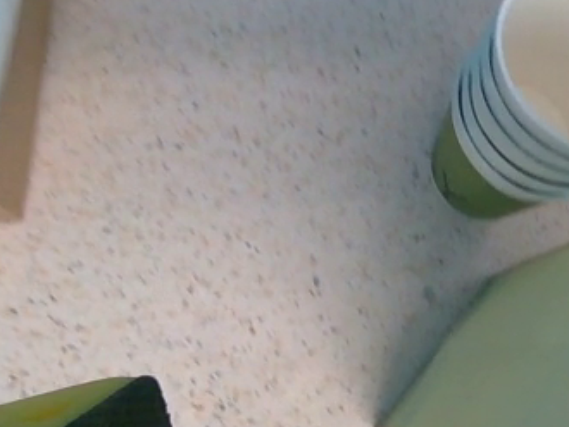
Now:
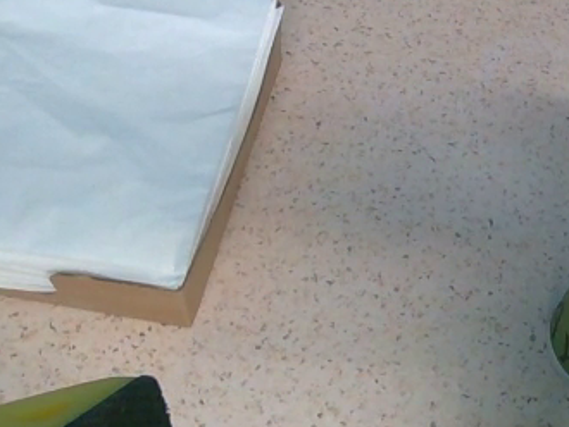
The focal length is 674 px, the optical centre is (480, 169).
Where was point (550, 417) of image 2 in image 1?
[441, 252]
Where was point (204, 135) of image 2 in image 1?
out of view
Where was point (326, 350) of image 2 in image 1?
[186, 221]
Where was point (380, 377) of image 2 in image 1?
[251, 241]
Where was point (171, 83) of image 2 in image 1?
out of view
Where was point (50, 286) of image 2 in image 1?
out of view
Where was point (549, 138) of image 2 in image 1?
out of view
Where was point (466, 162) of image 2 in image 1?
out of view
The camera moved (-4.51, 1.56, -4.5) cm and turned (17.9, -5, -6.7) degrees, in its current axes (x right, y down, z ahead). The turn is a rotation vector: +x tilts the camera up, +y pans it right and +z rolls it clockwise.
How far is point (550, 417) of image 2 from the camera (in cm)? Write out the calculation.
Match in image 1: (441, 252)
Lens distortion: small
Corrected for the turn = (441, 252) rotated by (-17.9, 5, 6.7) degrees = (476, 479)
Shift in x = 476 - 550 = -74 px
Pixels from centre = 476 - 480 = -4 px
Depth = (focal length * move right - pixels from centre * move ahead) / shift = (674 * (-4.51) - (-4) * (-4.5)) / (-74) = (-3039.74 - 18) / (-74) = -3057.74 / (-74) = 41.3 cm
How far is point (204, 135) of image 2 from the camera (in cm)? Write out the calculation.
Match in image 1: out of view, so can't triangulate
Depth by eye ~ 37.4 cm
